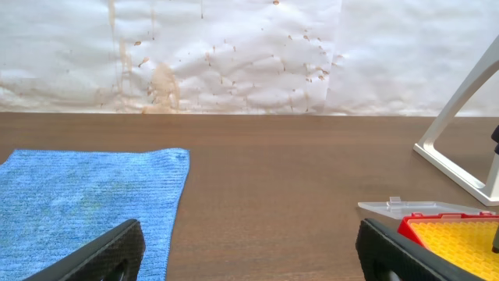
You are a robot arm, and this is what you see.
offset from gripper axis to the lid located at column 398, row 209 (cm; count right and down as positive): 20.4, 17.1
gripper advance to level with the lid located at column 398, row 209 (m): 0.218
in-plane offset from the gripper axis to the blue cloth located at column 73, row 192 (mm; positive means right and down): -253, 148
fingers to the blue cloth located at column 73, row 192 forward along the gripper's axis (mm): 196
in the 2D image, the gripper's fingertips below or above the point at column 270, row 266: above
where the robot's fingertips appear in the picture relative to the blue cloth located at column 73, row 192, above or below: below
